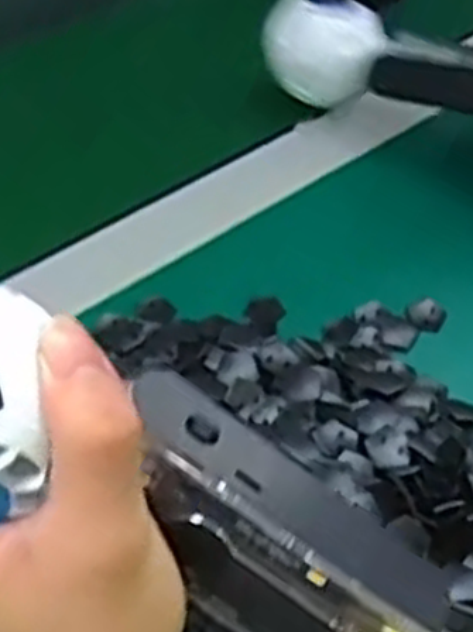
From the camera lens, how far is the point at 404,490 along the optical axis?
0.422 meters

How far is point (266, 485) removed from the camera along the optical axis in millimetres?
285

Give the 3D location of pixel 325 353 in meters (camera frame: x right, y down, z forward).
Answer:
(0.041, 0.017, 0.490)

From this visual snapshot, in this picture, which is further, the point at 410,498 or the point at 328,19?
the point at 328,19

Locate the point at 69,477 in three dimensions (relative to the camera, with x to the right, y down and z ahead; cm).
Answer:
(-3.8, 3.6, 24.8)

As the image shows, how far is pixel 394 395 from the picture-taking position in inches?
18.28

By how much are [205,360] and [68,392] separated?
23.0 centimetres

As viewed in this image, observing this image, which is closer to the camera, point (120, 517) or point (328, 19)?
point (120, 517)

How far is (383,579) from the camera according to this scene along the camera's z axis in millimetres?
286

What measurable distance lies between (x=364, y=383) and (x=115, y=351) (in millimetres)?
115

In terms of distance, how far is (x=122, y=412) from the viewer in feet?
0.817

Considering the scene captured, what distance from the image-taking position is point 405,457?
43.1 centimetres

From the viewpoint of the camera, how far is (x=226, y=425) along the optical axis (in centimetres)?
28.9

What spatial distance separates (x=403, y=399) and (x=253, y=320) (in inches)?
3.42

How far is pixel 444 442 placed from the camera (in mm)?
442

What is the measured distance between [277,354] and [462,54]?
20.0 cm

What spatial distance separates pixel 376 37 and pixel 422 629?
37.9cm

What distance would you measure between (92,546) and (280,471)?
59 millimetres

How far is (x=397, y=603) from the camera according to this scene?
28.4 cm

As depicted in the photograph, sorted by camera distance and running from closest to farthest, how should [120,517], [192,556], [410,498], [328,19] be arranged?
[120,517] → [192,556] → [410,498] → [328,19]

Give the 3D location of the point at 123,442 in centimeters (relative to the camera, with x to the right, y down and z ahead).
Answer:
(-2.5, 2.8, 24.5)

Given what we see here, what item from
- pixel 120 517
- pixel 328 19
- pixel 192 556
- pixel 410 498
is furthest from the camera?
pixel 328 19

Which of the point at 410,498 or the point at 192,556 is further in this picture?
the point at 410,498
